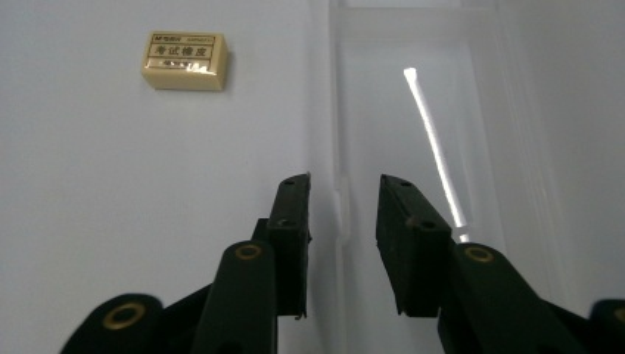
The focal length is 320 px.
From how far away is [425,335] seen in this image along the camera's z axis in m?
0.12

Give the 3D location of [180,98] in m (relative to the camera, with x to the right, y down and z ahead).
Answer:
(-0.059, -0.036, 0.144)

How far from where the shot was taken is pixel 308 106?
5.65 inches

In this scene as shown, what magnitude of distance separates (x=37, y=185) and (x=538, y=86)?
22.5 cm

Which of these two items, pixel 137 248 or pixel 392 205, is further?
pixel 137 248

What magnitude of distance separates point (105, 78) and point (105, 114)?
0.060 ft

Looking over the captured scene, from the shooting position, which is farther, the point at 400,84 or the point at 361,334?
the point at 400,84

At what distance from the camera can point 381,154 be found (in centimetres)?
13.7

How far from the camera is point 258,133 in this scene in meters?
0.14

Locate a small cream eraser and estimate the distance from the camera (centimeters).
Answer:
[184,61], 13.5 centimeters

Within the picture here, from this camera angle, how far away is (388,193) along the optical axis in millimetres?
90

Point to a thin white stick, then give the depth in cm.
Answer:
[435,151], 13.8 cm

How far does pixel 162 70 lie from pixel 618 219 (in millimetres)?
198

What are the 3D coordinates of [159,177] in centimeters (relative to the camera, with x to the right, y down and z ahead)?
(-6.4, 0.0, 13.3)

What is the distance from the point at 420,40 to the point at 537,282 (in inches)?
4.59

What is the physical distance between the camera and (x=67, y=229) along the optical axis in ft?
0.42

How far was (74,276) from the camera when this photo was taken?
0.12 m

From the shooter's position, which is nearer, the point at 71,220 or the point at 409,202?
the point at 409,202

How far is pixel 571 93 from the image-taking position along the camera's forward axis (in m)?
0.15
